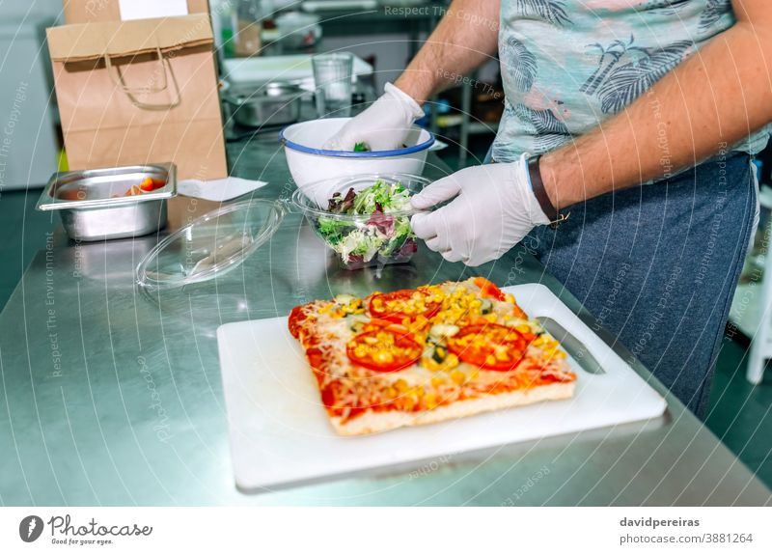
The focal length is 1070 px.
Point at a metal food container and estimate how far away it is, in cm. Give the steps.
Position in the image: (110, 201)
Endpoints: (36, 207), (176, 194)
Size in pixels = √((176 - 36)² + (207 - 194)²) = 141 px
Real size ≈ 17.4 cm
Distance = focal length · real size / size in pixels = 1070 · 17.4 / 141 = 132.0 cm
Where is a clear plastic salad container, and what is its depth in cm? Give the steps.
Position in the image: (364, 217)
Endpoints: (292, 203), (409, 223)
Size in pixels = √((409 - 292)² + (223 - 203)²) = 119 px
Real size ≈ 13.5 cm
Distance = focal length · real size / size in pixels = 1070 · 13.5 / 119 = 121.4 cm
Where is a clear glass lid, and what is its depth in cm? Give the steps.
Position in the image: (209, 244)
Endpoints: (138, 281), (283, 207)
Size in pixels = √((283 - 138)² + (281 - 207)²) = 163 px
Real size ≈ 19.4 cm
Distance = focal length · real size / size in pixels = 1070 · 19.4 / 163 = 127.3 cm
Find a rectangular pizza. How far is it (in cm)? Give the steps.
Position in the image: (427, 356)
Endpoints: (306, 354), (565, 356)
Size in pixels = √((565 - 306)² + (356 - 354)²) = 259 px
Real size ≈ 24.1 cm
Distance = focal length · real size / size in pixels = 1070 · 24.1 / 259 = 99.6 cm
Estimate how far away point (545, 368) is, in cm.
98.3
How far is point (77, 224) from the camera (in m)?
1.31
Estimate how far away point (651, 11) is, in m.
1.16
